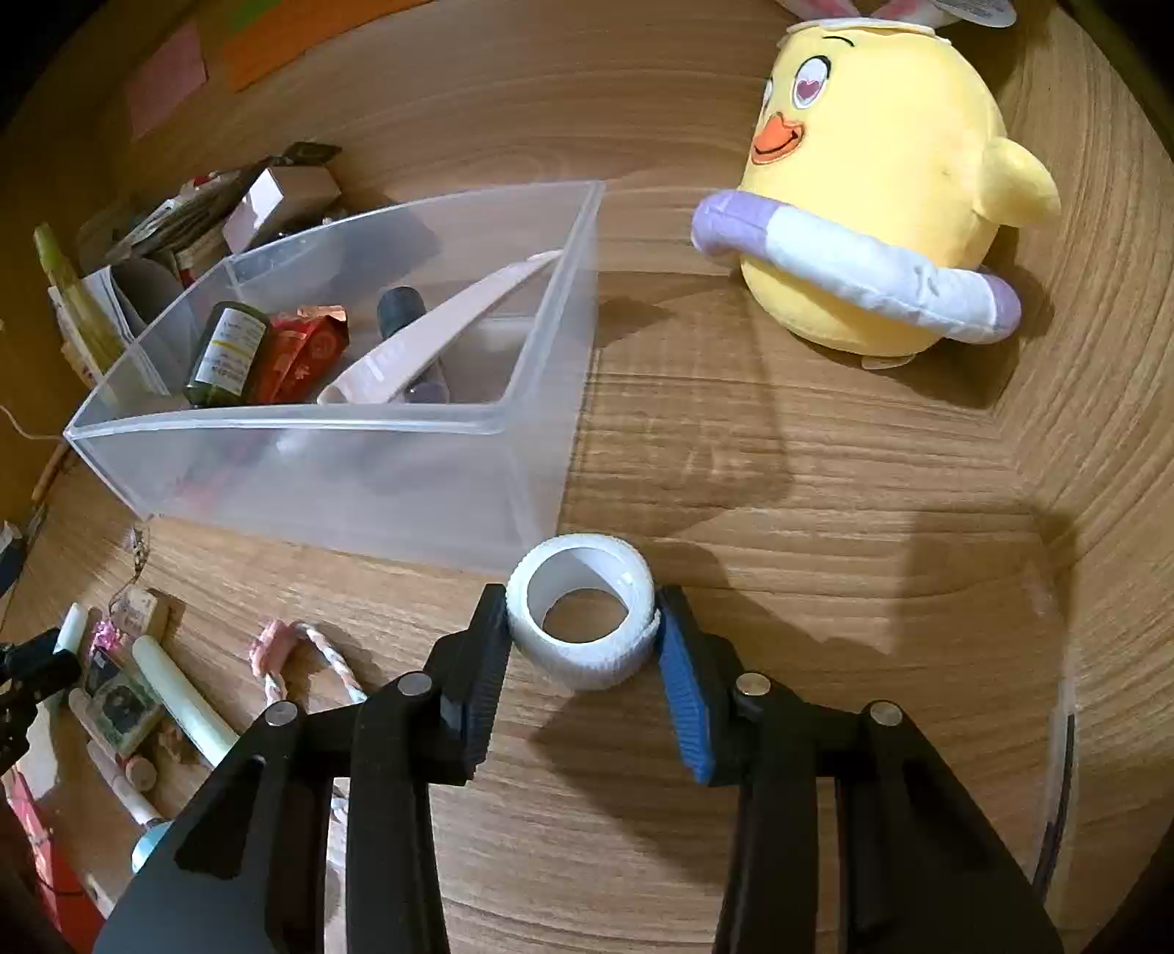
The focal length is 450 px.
How much is the width of the tape roll seen at (577, 561)?
roughly 36 millimeters
distance the tape roll seen at (577, 561) and the orange-red packet seen at (303, 343)
roughly 191 millimeters
what is distance of the orange-red packet seen at (303, 343) to the camera
roughly 199 millimeters
